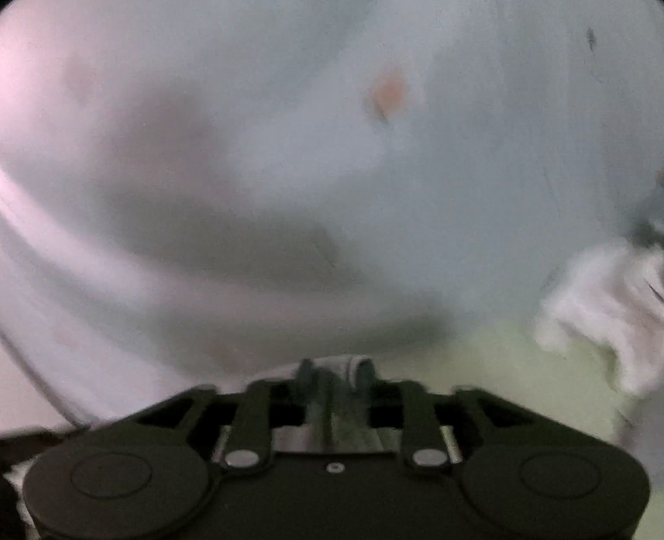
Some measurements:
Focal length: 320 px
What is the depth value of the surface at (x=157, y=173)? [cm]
Approximately 35 cm.

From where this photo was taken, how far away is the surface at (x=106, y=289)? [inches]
Approximately 18 in.

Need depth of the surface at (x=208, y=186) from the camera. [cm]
Approximately 35 cm.

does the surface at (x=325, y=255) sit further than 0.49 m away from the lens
Nope.

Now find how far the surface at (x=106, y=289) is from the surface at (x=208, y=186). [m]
Approximately 0.28 m.

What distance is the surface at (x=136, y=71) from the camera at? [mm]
Approximately 302 mm.

